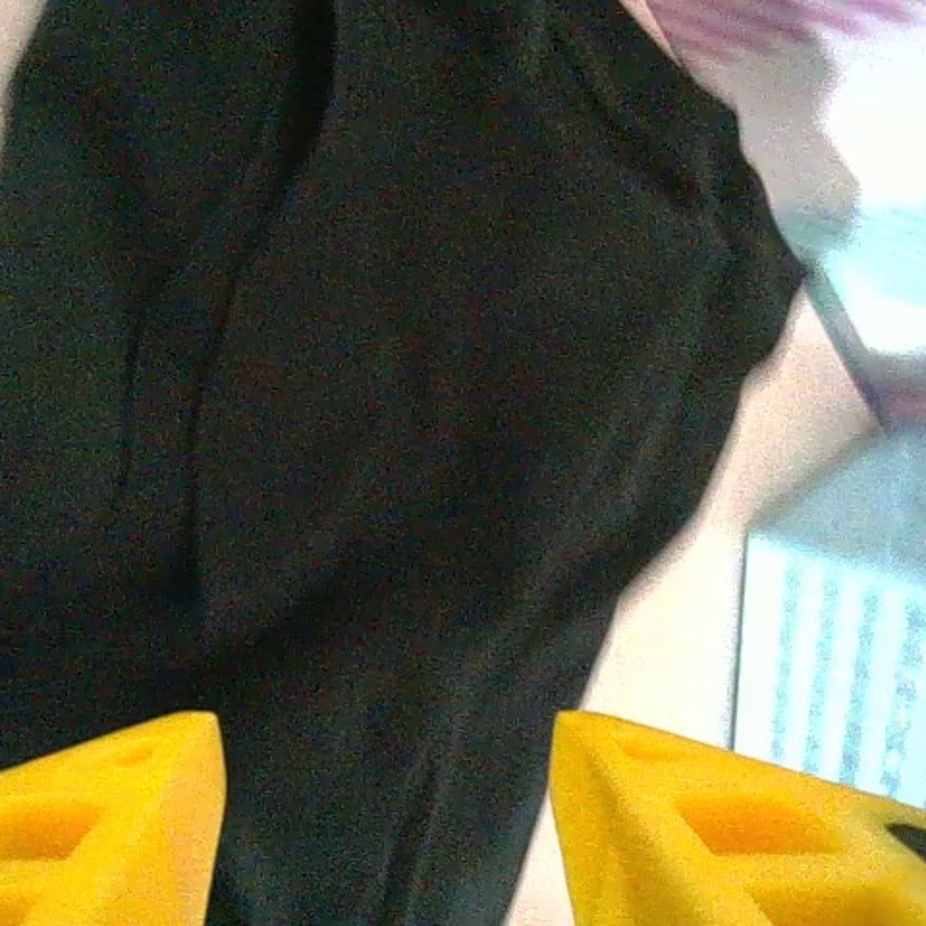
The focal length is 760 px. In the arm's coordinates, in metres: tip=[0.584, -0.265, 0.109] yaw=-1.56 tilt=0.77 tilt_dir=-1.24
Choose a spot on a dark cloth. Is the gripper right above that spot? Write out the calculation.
Dark cloth: pixel (384, 299)
Spot straight below the gripper: (118, 581)
Error right in the picture ≈ 0.067 m
Error up in the picture ≈ 0.052 m
Picture right, in the arm's axes = (cos(yaw), sin(yaw)) = (cos(-1.56), sin(-1.56)) = (0.011, -1.000)
Picture up, in the arm's axes = (-sin(yaw), cos(yaw)) = (1.000, 0.011)
Move = error right · picture right + error up · picture up = 0.067 · (0.011, -1.000) + 0.052 · (1.000, 0.011) = (0.053, -0.066) m
Goal = tip + move = (0.584, -0.265) + (0.053, -0.066) = (0.637, -0.331) m
Distance to move = √(0.053² + (-0.066)²) = 0.085 m
Lined up (within 0.02 m)? 0.085 ≥ 0.02, so no
